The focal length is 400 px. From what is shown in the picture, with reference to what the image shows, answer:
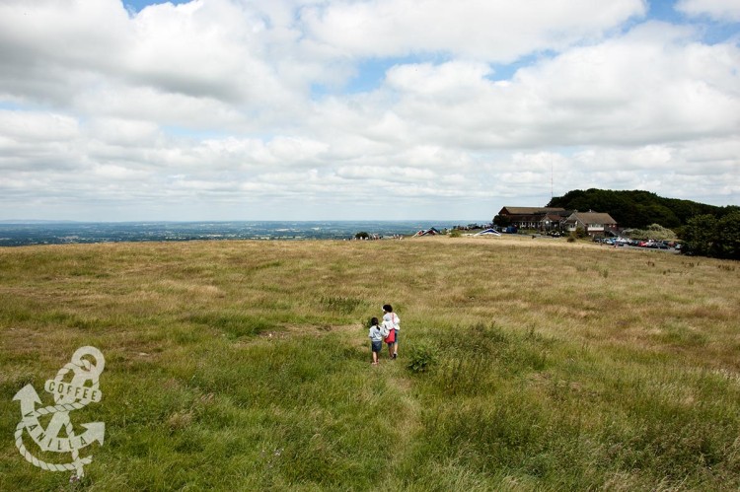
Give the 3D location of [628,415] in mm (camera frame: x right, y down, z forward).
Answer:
(4845, 3187, 7426)

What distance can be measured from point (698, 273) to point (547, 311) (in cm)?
2613

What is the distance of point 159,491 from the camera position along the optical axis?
4.71m

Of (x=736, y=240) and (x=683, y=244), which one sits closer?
(x=736, y=240)

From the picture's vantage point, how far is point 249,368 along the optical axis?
28.1ft

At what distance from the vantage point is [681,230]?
62000 mm

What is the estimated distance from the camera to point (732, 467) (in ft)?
19.5

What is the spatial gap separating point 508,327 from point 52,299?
18721mm

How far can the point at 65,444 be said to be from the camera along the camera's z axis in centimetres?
542

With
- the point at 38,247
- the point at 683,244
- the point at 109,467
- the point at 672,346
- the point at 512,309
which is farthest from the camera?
the point at 683,244

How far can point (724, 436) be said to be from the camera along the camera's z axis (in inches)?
259

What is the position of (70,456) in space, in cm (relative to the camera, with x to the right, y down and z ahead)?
(-393, 276, 520)

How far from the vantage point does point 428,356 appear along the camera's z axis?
381 inches

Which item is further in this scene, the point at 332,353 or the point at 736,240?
the point at 736,240

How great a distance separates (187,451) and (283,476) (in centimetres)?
148

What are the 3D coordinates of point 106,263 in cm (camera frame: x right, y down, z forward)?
(-1956, 132, 2930)

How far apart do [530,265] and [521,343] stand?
87.9 feet

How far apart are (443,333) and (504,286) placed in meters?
14.2

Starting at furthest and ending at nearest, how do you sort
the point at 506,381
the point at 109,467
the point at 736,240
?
the point at 736,240, the point at 506,381, the point at 109,467

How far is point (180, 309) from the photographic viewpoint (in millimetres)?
15664

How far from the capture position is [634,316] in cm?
1794

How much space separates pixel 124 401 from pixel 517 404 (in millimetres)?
6856

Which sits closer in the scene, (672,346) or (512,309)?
(672,346)
